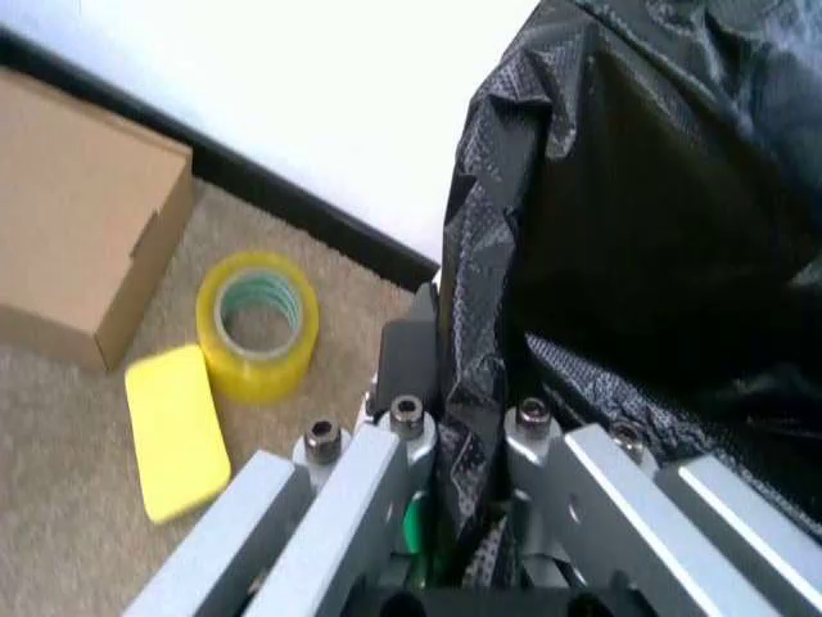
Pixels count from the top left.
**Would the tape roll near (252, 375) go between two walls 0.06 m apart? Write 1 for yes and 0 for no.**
0

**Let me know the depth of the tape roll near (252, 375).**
About 0.404 m.

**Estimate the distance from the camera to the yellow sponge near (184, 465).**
About 0.360 m.

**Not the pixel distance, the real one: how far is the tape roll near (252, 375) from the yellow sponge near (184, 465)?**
About 0.082 m.

